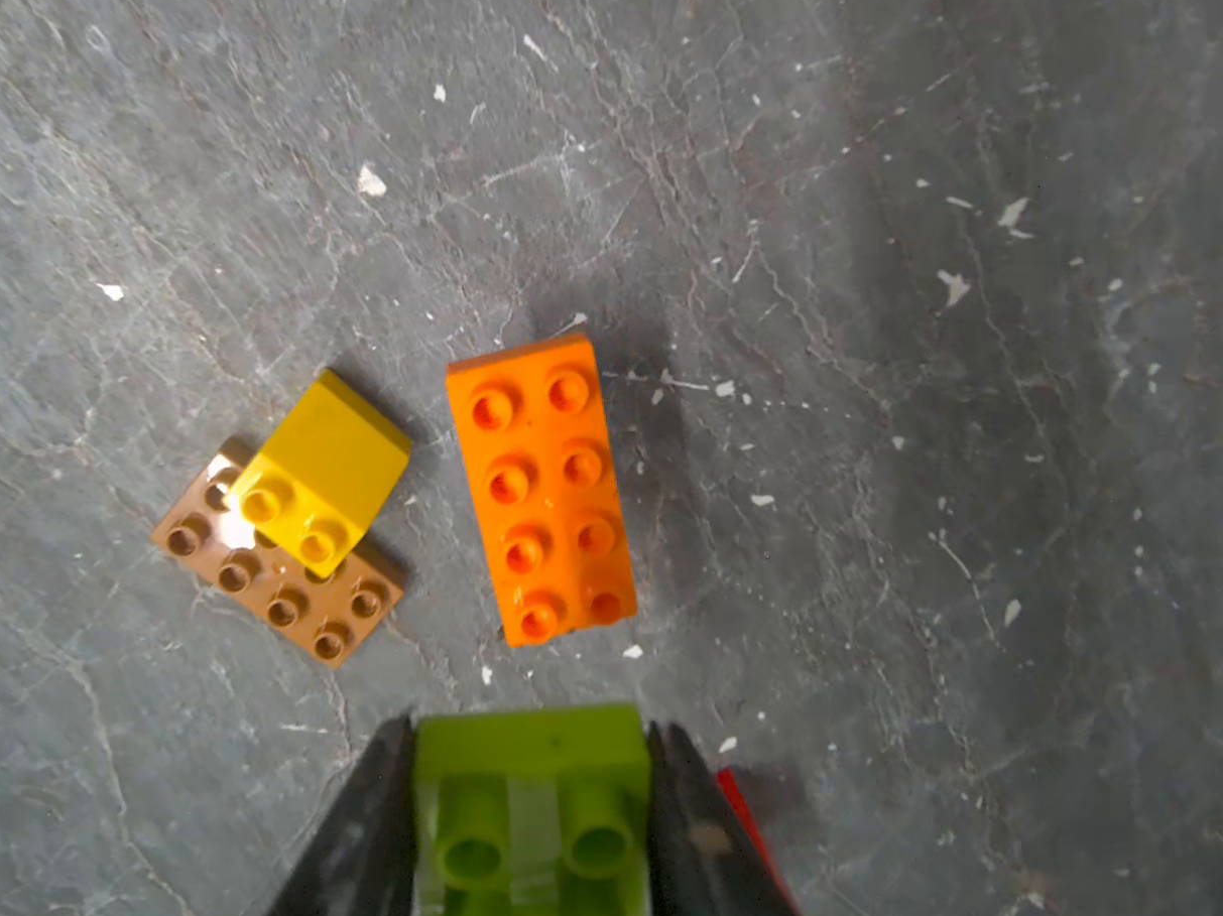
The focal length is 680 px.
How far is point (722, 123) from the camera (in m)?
0.179
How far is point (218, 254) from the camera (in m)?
0.174
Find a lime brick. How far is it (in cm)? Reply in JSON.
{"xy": [531, 807], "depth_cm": 8.4}
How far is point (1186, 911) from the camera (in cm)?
27.2
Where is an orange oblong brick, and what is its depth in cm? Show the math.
Pixel: (541, 486)
Opposite edges: (515, 350), (581, 629)
Span in the image = √((581 − 515)² + (629 − 350)²) = 287 px
Real span ≈ 6.1 cm
Depth = focal length × real span ÷ span in the image = 680 × 6.1 ÷ 287 = 14.5 cm
